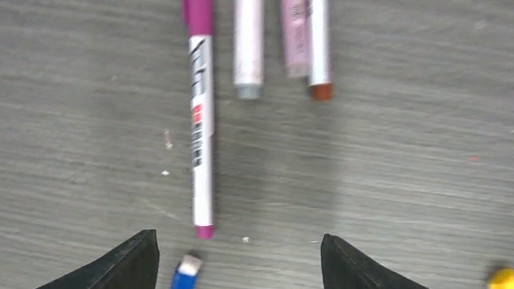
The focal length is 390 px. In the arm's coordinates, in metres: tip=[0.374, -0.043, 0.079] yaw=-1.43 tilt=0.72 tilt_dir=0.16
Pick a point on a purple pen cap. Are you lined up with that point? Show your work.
Purple pen cap: at (202, 231)
Spot straight below the gripper: (241, 209)
Error right in the picture ≈ -0.020 m
Error up in the picture ≈ -0.010 m
Picture right, in the arm's axes = (cos(yaw), sin(yaw)) = (cos(-1.43), sin(-1.43)) = (0.140, -0.990)
Picture up, in the arm's axes = (-sin(yaw), cos(yaw)) = (0.990, 0.140)
Move = error right · picture right + error up · picture up = -0.020 · (0.140, -0.990) + (-0.010) · (0.990, 0.140) = (-0.013, 0.018) m
Goal = tip + move = (0.374, -0.043) + (-0.013, 0.018) = (0.361, -0.025) m
Length of the move = √((-0.013)² + 0.018²) = 0.022 m
Lined up (within 0.02 m)? 0.022 ≥ 0.02, so no
